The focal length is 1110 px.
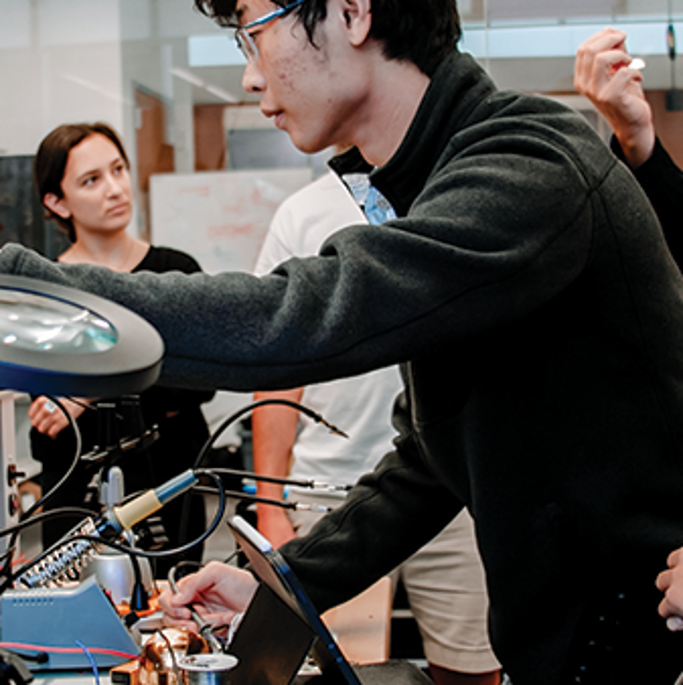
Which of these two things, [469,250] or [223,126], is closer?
[469,250]

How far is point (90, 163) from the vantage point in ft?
8.76

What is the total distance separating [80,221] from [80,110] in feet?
5.58

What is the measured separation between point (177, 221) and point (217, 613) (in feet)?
9.73

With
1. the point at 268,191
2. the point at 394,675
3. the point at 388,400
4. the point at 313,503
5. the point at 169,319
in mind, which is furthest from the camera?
the point at 268,191

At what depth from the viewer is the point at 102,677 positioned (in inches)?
50.7

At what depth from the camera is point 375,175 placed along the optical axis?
122cm

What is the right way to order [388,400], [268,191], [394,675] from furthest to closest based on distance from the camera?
1. [268,191]
2. [388,400]
3. [394,675]

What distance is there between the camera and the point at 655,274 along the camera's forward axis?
1.14m

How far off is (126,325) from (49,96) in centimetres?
397

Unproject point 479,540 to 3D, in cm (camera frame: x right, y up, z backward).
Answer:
(14, -21, -119)

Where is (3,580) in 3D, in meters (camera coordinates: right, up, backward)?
(-0.46, -0.32, -1.47)

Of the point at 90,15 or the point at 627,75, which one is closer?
the point at 627,75

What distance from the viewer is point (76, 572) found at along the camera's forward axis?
1.47 meters

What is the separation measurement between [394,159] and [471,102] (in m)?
0.10

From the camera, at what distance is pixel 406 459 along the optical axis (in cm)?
146

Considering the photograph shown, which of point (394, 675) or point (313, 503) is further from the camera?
point (313, 503)

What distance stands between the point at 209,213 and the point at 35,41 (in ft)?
3.28

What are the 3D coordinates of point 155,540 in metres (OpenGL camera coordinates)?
(-0.28, -0.30, -1.65)

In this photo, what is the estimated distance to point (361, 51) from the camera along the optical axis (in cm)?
125

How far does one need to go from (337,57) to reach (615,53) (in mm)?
695

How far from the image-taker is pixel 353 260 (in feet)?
3.07

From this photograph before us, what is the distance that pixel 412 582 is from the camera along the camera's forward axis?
2.55 metres
